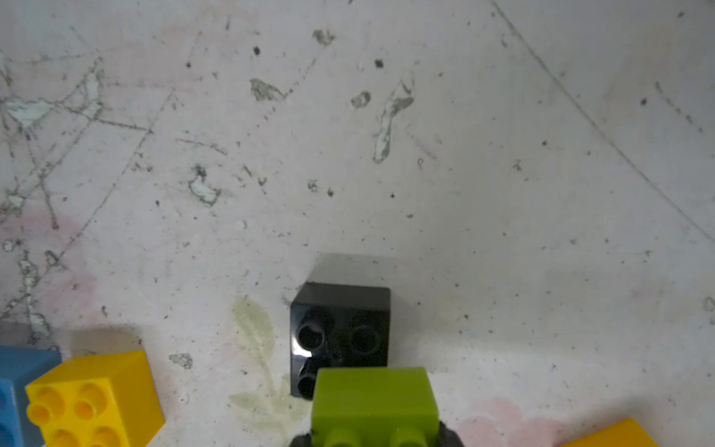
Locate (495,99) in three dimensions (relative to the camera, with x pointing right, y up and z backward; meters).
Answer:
(0.044, 0.036, -0.116)

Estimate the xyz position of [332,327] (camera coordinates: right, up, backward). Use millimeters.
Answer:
(-8, -31, -111)

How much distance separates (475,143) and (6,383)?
177 millimetres

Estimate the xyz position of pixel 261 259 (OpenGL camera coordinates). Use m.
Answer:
(-0.035, -0.012, -0.131)

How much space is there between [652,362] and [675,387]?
1.4 centimetres

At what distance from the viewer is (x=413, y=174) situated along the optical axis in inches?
4.79

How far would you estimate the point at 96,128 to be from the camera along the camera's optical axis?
0.422 feet

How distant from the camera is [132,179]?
13.0 cm

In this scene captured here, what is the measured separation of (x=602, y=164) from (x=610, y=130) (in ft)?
0.033

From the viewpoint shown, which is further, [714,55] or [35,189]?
[35,189]

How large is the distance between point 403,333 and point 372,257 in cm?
2.9

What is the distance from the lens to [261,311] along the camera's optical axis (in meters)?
0.134

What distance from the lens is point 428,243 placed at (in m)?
0.125

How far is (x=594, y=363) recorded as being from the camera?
12.6cm

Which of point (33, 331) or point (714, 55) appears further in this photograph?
point (33, 331)

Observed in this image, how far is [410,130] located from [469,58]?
0.027 meters

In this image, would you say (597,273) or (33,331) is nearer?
(597,273)

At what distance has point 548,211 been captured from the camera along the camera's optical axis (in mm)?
119

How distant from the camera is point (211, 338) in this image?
0.451ft

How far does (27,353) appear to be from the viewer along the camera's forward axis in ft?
0.460
